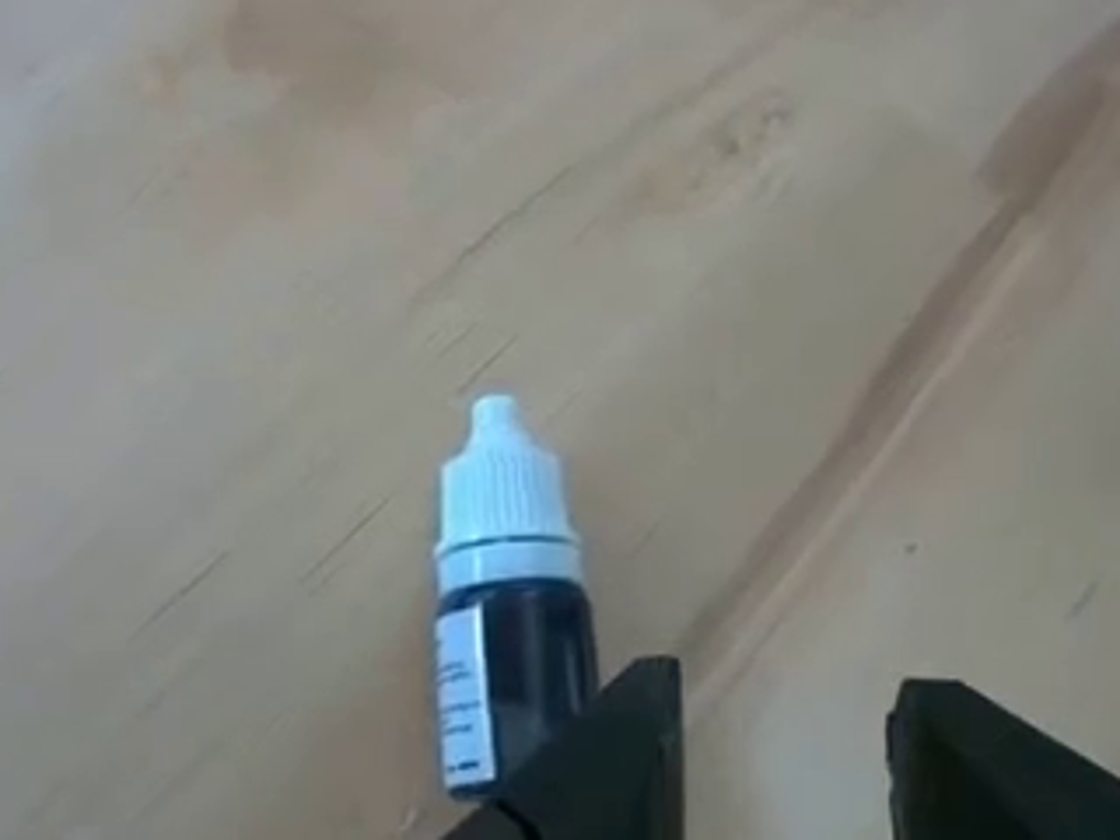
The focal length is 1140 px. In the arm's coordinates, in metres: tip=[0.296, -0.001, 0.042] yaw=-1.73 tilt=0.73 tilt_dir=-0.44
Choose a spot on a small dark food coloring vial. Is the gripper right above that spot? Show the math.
Small dark food coloring vial: pixel (519, 666)
Going straight down, the gripper lands at: (700, 768)
Error right in the image ≈ -0.026 m
Error up in the image ≈ 0.008 m
Image right, in the arm's axes = (cos(yaw), sin(yaw)) = (cos(-1.73), sin(-1.73)) = (-0.159, -0.987)
Image up, in the arm's axes = (-sin(yaw), cos(yaw)) = (0.987, -0.159)
Move = error right × image right + error up × image up = -0.026 × (-0.159, -0.987) + 0.008 × (0.987, -0.159) = (0.012, 0.024) m
New position = tip + move = (0.296, -0.001) + (0.012, 0.024) = (0.308, 0.023) m
Length of the move = √(0.012² + 0.024²) = 0.027 m
Lined up (within 0.02 m)? 0.027 ≥ 0.02, so no
